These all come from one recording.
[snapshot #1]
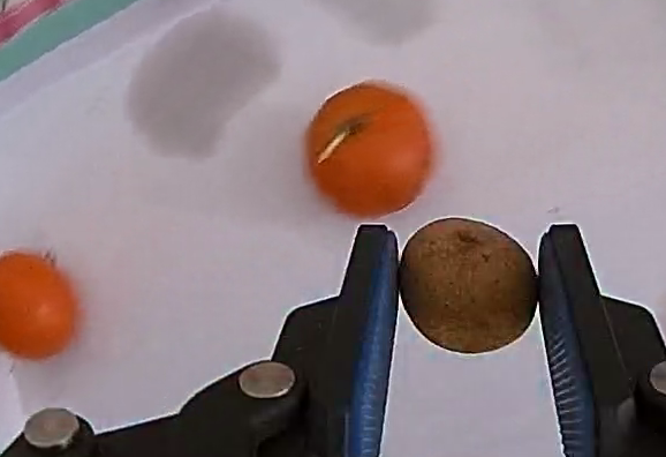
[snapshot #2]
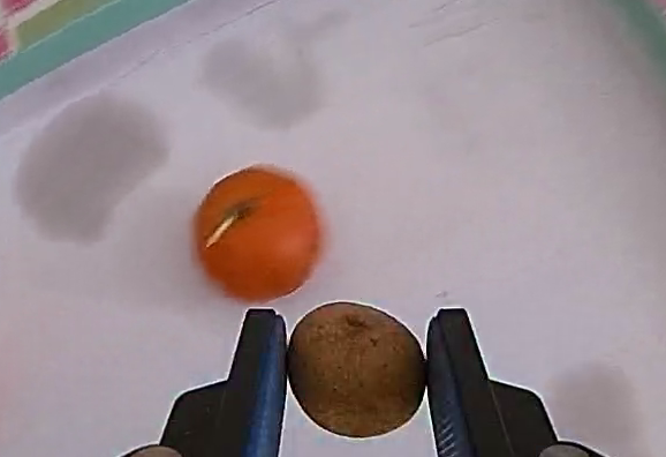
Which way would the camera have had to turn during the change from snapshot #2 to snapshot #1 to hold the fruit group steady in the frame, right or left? Right.
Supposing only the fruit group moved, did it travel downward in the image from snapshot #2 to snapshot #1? No.
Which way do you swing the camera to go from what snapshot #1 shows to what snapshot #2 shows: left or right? Right.
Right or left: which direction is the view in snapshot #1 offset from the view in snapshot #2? Left.
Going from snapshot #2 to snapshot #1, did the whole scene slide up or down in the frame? Up.
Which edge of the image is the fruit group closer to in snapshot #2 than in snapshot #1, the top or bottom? Bottom.
